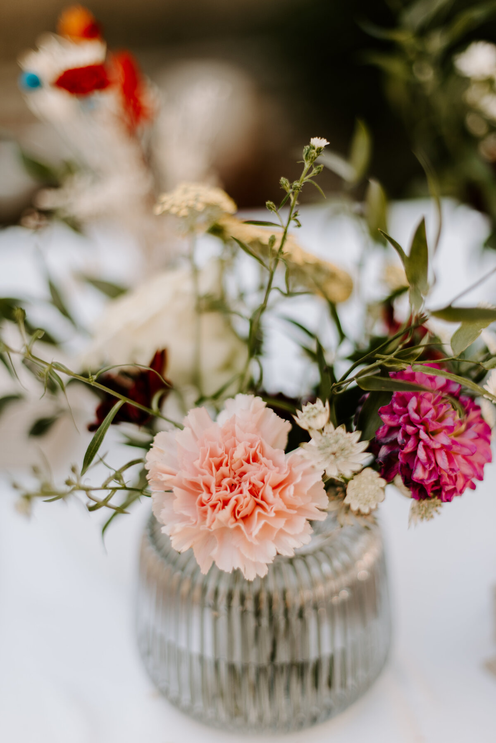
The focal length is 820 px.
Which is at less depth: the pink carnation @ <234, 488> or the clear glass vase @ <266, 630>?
The pink carnation is the nearer one.
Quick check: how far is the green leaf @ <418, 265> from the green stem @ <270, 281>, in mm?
Estimated: 65 mm.
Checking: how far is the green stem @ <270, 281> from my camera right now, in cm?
It's about 32.4 cm away.
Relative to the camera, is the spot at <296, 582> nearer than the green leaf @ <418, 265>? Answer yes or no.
no
